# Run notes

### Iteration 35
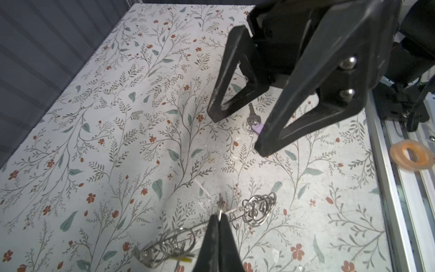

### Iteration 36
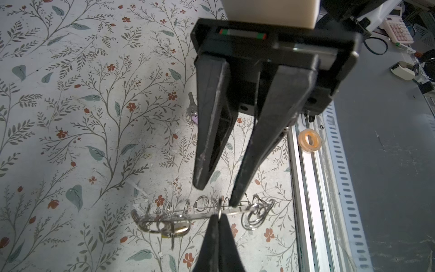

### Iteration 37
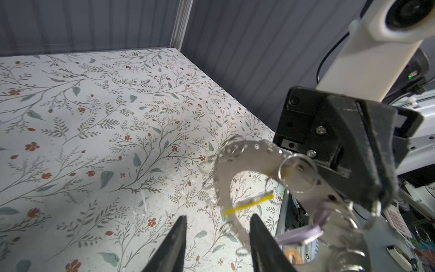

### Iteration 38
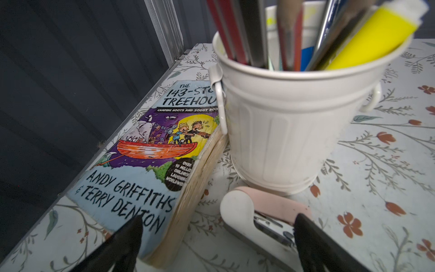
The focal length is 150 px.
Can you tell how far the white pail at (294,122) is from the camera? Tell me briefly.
The depth of the white pail at (294,122) is 77 mm.
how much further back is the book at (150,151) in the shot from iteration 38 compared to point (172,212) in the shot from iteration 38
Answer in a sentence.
Relative to the camera, the book at (150,151) in the shot from iteration 38 is deeper than point (172,212) in the shot from iteration 38 by 53 mm.
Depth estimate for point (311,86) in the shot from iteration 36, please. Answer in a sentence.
Point (311,86) in the shot from iteration 36 is at a depth of 81 mm.
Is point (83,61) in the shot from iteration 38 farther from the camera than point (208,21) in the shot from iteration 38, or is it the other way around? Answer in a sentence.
Between point (208,21) in the shot from iteration 38 and point (83,61) in the shot from iteration 38, the one that lies farther from the camera is point (208,21) in the shot from iteration 38.
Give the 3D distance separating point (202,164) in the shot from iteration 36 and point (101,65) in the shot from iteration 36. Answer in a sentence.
The Euclidean distance from point (202,164) in the shot from iteration 36 to point (101,65) in the shot from iteration 36 measures 323 mm.
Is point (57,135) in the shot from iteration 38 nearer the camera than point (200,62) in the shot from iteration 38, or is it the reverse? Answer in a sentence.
In the comparison between point (57,135) in the shot from iteration 38 and point (200,62) in the shot from iteration 38, the closer to the camera is point (57,135) in the shot from iteration 38.
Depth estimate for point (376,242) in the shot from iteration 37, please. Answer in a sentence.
The distance from the camera to point (376,242) in the shot from iteration 37 is 514 mm.
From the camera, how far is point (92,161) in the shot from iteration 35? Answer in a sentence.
The camera is separated from point (92,161) in the shot from iteration 35 by 309 mm.
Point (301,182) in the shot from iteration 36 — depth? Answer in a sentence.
From the lens, point (301,182) in the shot from iteration 36 is about 303 mm away.
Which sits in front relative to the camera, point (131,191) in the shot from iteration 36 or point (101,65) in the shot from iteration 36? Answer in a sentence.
Point (131,191) in the shot from iteration 36 and point (101,65) in the shot from iteration 36 differ in depth, and the closer of them is point (131,191) in the shot from iteration 36.
